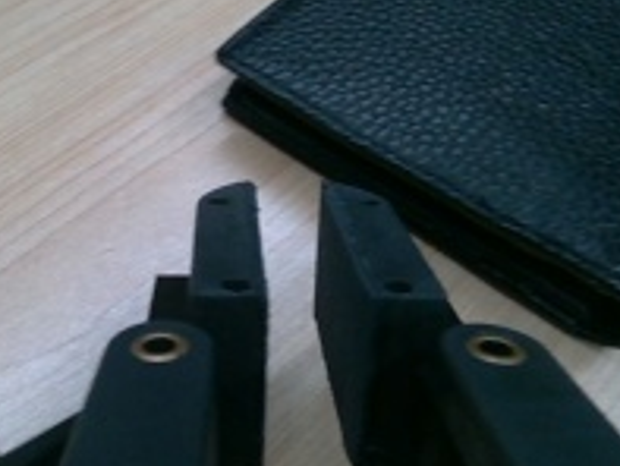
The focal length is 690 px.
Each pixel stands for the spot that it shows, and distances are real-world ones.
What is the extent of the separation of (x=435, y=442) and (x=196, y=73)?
0.365 feet

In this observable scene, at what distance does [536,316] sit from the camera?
0.14 meters

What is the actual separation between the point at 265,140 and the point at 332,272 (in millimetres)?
65

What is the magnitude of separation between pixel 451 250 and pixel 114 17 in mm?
101

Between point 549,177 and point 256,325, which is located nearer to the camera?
point 256,325

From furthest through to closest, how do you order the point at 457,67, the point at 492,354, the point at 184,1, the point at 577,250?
the point at 184,1, the point at 457,67, the point at 577,250, the point at 492,354

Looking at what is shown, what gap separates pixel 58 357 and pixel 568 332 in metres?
0.09

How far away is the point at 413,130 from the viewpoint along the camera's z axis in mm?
135

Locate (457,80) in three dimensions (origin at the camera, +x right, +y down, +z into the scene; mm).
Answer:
(29, -31, 142)

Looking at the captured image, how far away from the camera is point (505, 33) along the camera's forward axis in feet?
0.49

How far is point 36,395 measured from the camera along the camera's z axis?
11.8cm

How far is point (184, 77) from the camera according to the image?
0.523 feet

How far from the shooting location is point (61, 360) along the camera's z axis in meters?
0.12

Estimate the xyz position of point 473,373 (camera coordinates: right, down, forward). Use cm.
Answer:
(1.6, 1.4, 7.0)

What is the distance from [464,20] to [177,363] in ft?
0.37

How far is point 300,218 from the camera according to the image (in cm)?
14.2

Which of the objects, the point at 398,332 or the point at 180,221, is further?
the point at 180,221

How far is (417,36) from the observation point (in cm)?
14.8

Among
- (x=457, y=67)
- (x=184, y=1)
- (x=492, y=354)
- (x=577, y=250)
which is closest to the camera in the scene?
(x=492, y=354)

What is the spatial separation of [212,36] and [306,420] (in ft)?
0.32

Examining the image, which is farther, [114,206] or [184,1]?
[184,1]

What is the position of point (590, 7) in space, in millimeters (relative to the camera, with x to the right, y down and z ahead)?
(60, -49, 155)

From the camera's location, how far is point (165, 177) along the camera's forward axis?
0.14 meters
